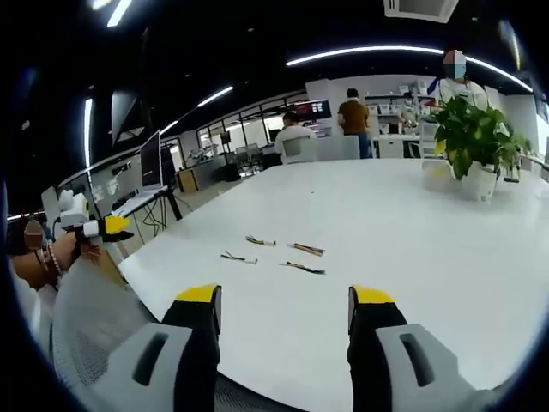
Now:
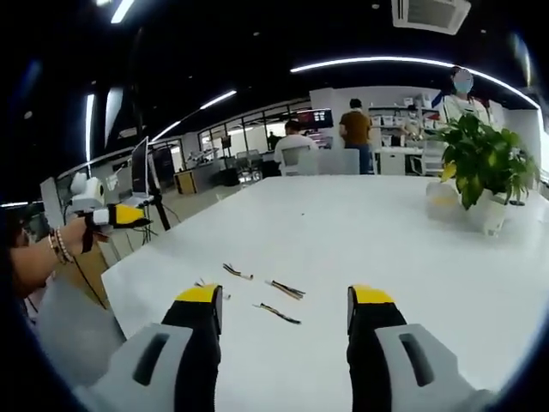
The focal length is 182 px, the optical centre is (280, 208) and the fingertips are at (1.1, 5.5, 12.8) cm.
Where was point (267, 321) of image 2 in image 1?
[294, 275]
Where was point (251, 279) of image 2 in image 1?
[274, 245]
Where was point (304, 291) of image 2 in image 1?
[324, 249]
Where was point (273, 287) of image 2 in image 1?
[295, 249]
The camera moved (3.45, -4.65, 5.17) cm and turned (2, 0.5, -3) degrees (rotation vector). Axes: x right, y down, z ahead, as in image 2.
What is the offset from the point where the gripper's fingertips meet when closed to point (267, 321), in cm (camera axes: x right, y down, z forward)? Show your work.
Match in image 1: (294, 275)
Lens distortion: too large to triangulate
Estimated depth ~ 23.8 cm
Right of the camera ~ -2.1 cm
Down from the camera ~ 17.1 cm
Offset = (right, down, depth) - fingertips = (-2.1, 17.1, 23.8) - (1.1, 5.5, 12.8) = (-3.2, 11.6, 11.0) cm
Between the fingers? no
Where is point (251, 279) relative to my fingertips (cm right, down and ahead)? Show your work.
Match in image 1: (274, 245)
Lens distortion: too large to triangulate
Estimated depth ~ 33.7 cm
Right of the camera ~ -5.7 cm
Down from the camera ~ 13.9 cm
Offset = (right, down, depth) - fingertips = (-5.7, 13.9, 33.7) - (1.1, 5.5, 12.8) = (-6.8, 8.4, 20.9) cm
Between the fingers? no
